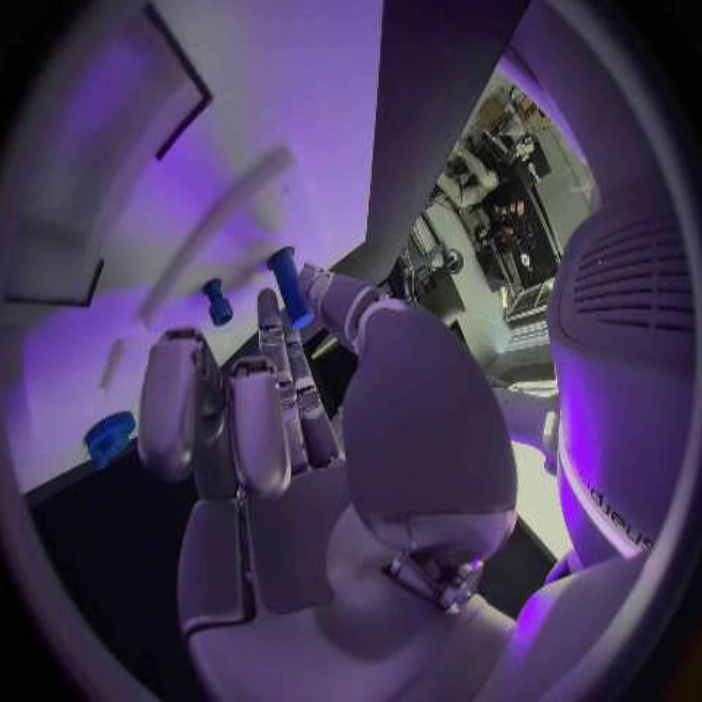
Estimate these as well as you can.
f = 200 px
* **small blue peg visible:** yes
